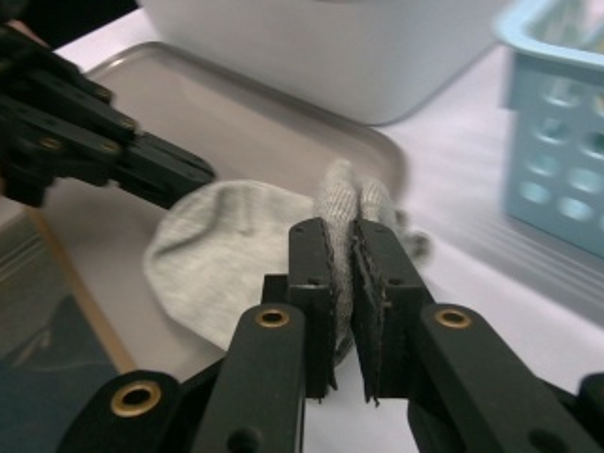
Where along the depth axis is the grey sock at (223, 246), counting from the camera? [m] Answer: around 0.188 m
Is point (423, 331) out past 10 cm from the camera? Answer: no
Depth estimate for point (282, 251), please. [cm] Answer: around 18.3 cm
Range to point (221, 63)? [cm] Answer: around 31.9 cm
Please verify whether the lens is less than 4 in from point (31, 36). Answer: no
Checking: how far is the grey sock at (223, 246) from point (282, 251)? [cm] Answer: around 2.8 cm
